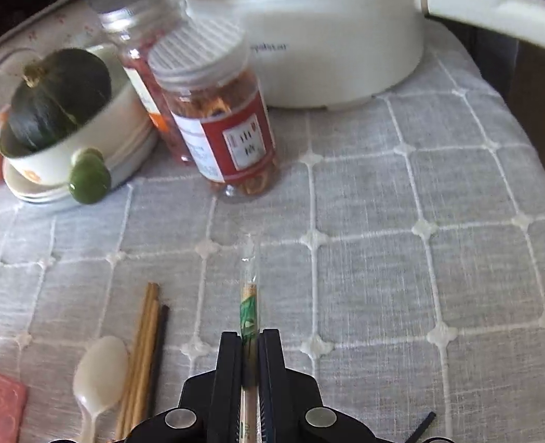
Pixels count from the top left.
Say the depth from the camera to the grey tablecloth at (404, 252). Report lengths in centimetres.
22.5 cm.

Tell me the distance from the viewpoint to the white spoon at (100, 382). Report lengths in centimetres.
19.8 cm.

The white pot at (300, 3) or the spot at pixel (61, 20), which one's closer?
The white pot at (300, 3).

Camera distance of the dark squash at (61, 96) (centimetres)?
25.3 cm.

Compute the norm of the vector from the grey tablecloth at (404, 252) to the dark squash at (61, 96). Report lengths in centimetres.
27.3 cm.

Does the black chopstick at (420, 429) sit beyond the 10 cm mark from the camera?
Yes.

